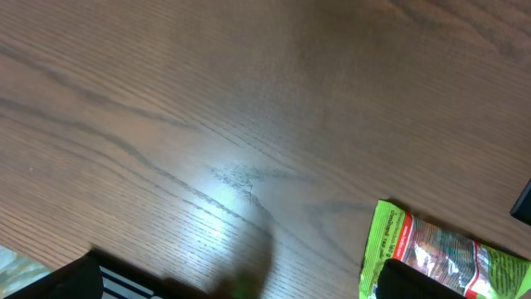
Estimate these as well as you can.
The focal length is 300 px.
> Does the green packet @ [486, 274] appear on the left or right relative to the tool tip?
Confirmed: right.
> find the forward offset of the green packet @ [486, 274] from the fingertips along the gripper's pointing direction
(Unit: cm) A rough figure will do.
Roughly 14 cm.
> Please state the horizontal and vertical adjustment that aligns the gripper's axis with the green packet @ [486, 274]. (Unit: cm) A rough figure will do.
The gripper should go 24 cm to the right and 15 cm down.
